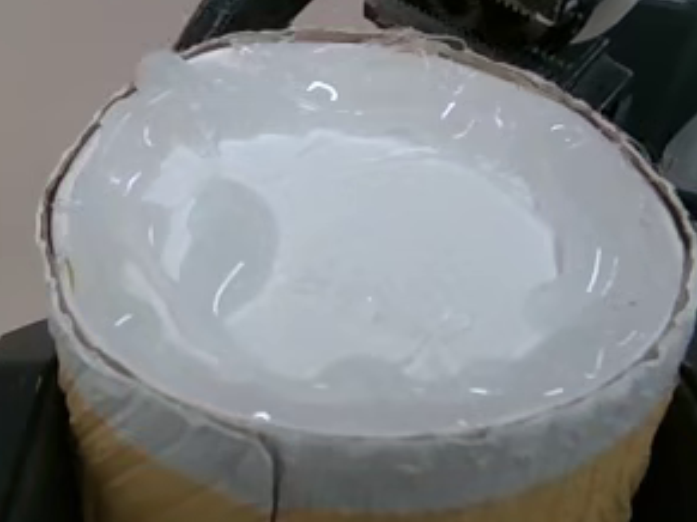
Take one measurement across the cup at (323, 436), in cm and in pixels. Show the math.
Real size ≈ 4.3 cm
Edge pixels: (75, 436), (652, 436)
Apparent size = 652 − 75 = 577 px
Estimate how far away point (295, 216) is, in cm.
8.0
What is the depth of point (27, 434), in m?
0.07
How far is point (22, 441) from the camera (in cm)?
7.1
